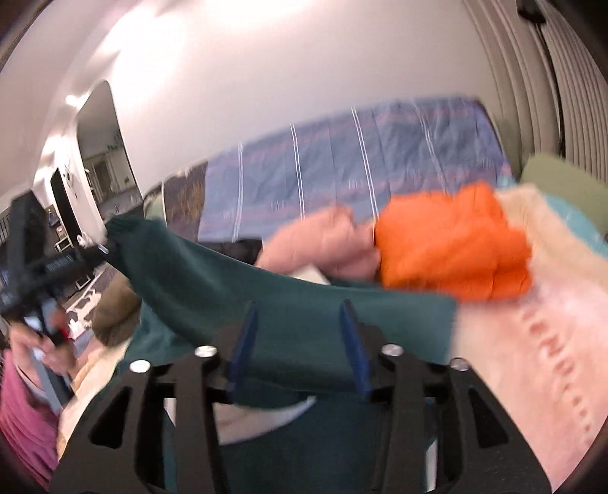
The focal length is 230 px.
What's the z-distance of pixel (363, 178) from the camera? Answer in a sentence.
The camera is separated from pixel (363, 178) by 0.924m.

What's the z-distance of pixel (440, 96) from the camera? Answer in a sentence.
The camera is separated from pixel (440, 96) by 0.807m.

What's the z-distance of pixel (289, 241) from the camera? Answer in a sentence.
The camera is separated from pixel (289, 241) by 0.402m.

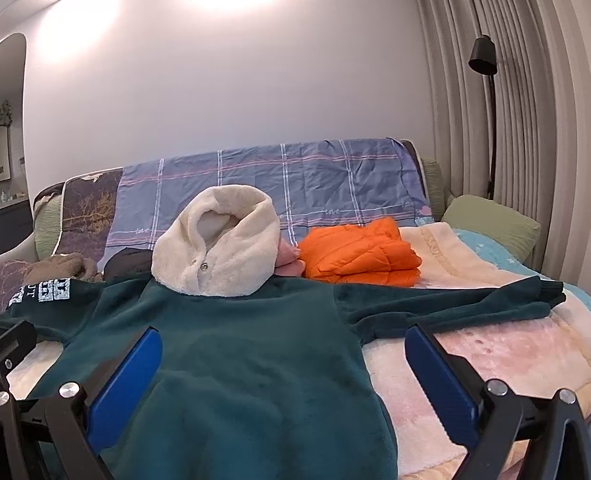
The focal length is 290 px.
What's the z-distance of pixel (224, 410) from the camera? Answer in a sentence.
The camera is separated from pixel (224, 410) by 0.284m.

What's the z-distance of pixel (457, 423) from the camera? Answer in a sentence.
The camera is separated from pixel (457, 423) by 0.065m.

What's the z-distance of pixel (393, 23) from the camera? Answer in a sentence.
The camera is separated from pixel (393, 23) by 1.380m.

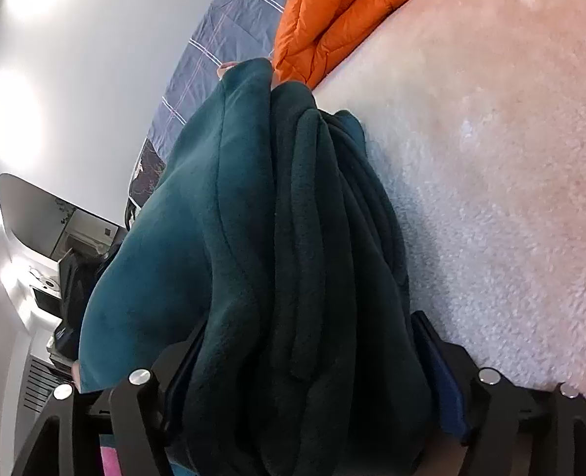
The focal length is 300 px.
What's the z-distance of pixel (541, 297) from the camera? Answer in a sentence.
The camera is separated from pixel (541, 297) by 0.067m.

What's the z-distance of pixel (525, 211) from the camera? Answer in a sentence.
The camera is separated from pixel (525, 211) by 0.079m.

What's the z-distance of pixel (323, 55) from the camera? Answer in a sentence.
The camera is separated from pixel (323, 55) by 0.277m.

